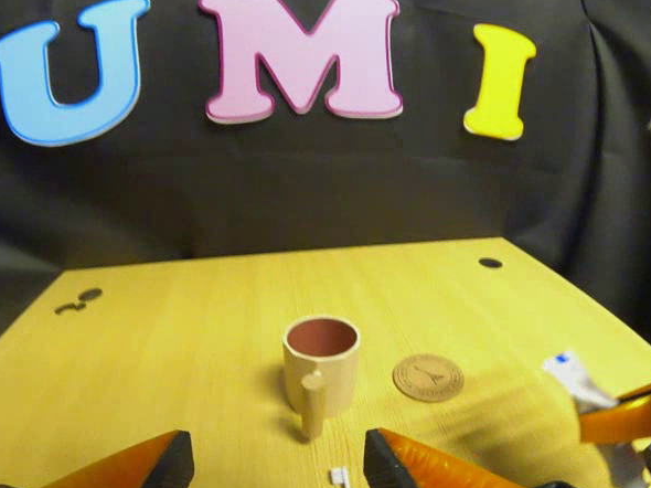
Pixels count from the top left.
<question>How wide must the gripper open to fit around the beige cup? Measure in meters. Format: JSON</question>
<answer>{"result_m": 0.072}</answer>
<question>From where this photo was taken, how far away is the beige cup? Measure in meters. Format: JSON</question>
<answer>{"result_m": 0.375}</answer>
